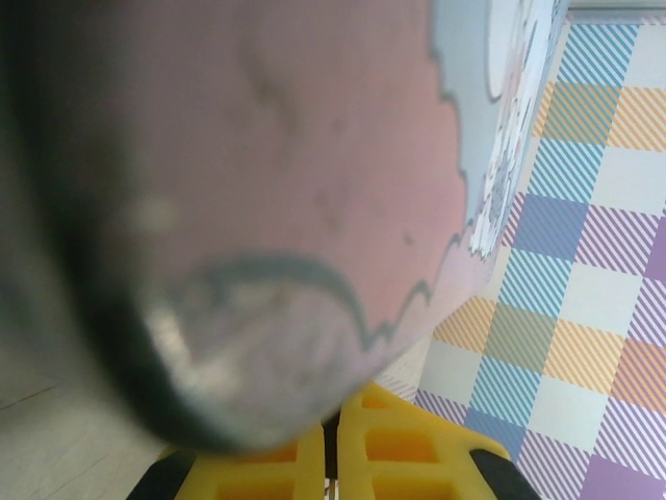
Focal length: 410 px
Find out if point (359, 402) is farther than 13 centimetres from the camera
No

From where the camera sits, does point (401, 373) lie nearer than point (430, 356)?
Yes

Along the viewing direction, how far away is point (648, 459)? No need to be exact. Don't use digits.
Fifty-six centimetres

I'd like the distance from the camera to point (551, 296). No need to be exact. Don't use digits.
Sixty-two centimetres

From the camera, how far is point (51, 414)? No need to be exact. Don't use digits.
Nine centimetres

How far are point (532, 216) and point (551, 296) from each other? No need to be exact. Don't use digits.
Thirteen centimetres

